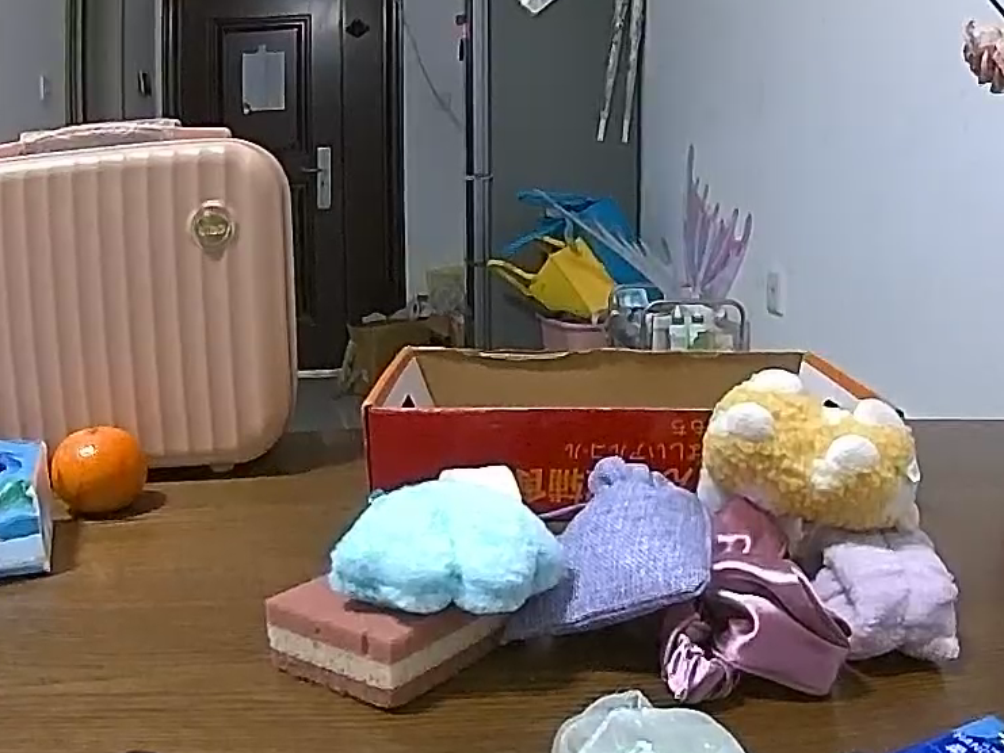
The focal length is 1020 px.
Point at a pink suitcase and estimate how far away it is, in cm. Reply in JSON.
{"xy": [87, 295], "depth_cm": 64.4}
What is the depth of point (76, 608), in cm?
48.6
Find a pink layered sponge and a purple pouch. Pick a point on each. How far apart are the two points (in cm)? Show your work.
Pink layered sponge: pixel (375, 641), depth ≈ 38.6 cm
Purple pouch: pixel (625, 549), depth ≈ 42.2 cm
Offset across the image ≈ 10.5 cm
Depth offset = 42.2 - 38.6 = 3.6 cm
Distance = sqrt(offset across the image^2 + depth offset^2) = sqrt(10.5^2 + 3.6^2) = 11.1 cm
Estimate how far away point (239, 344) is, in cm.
67.2
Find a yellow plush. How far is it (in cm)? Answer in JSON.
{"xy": [805, 446], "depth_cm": 44.1}
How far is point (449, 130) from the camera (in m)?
4.74
